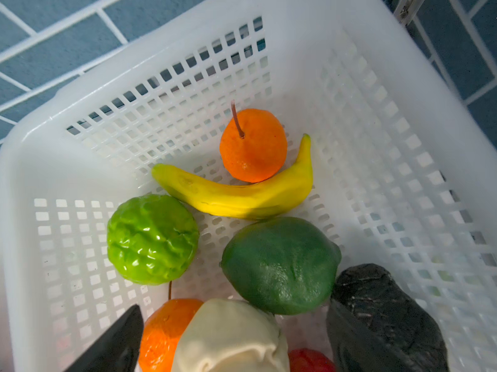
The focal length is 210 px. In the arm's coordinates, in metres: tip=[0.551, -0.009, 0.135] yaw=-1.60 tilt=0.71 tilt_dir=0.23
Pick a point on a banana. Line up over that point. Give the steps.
Banana: at (268, 198)
Spot straight below the gripper: (245, 288)
Gap right in the image ~ 0.018 m
Gap up in the image ~ 0.064 m
Image right, in the arm's axes = (cos(yaw), sin(yaw)) = (cos(-1.60), sin(-1.60)) = (-0.029, -1.000)
Image up, in the arm's axes = (-sin(yaw), cos(yaw)) = (1.000, -0.029)
Move = gap right * image right + gap up * image up = 0.018 * (-0.029, -1.000) + 0.064 * (1.000, -0.029) = (0.063, -0.020) m
New position = tip + move = (0.551, -0.009) + (0.063, -0.020) = (0.614, -0.029) m
Distance to move = sqrt(0.063**2 + (-0.020)**2) = 0.066 m
Lined up already (within 0.02 m)? 0.066 >= 0.02, so no
